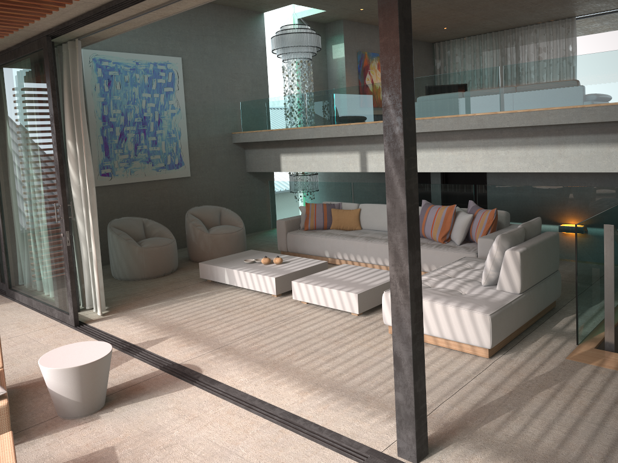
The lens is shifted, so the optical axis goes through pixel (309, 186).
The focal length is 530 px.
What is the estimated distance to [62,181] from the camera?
17.4 ft

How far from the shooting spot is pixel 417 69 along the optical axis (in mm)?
14726

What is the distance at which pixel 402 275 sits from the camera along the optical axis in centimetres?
279

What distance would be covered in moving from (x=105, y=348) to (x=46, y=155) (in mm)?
2597

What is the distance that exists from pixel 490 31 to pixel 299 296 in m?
10.9

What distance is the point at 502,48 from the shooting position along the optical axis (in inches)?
549

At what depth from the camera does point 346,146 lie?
8557mm

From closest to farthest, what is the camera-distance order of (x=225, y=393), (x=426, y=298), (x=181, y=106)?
(x=225, y=393), (x=426, y=298), (x=181, y=106)

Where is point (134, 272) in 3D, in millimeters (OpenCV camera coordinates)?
(-2331, 1145, 7140)

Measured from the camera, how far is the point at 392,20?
267cm

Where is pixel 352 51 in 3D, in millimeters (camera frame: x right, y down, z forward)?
(967, -2993, 11791)

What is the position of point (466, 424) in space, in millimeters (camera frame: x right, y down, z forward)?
(950, 1435, 3221)

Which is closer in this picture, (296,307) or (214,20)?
(296,307)

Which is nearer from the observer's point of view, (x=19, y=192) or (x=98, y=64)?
(x=19, y=192)

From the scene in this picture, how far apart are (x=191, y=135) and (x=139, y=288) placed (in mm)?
3384

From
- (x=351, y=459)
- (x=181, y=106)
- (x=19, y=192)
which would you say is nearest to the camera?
(x=351, y=459)

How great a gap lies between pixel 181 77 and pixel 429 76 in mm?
4262

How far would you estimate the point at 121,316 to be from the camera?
18.7 feet

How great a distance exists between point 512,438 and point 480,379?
75cm

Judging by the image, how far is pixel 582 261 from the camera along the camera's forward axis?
4302 mm

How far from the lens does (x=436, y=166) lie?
7490mm

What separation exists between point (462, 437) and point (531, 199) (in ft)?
15.6
